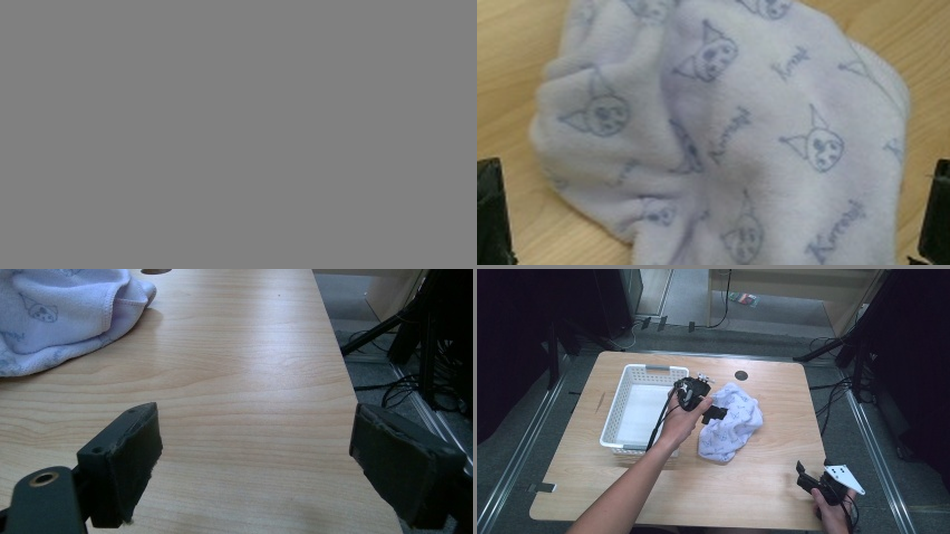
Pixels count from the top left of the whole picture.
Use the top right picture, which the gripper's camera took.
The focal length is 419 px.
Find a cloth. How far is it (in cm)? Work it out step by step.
Pixel: (745, 165)
Endpoints: (543, 169), (903, 169)
Span in pixels = 903 - 543 = 360 px
True span ≈ 15.1 cm
Distance = focal length · true span / span in pixels = 419 · 15.1 / 360 = 17.6 cm
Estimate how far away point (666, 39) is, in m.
0.17
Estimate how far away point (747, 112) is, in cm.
16.7
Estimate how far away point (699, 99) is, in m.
0.18
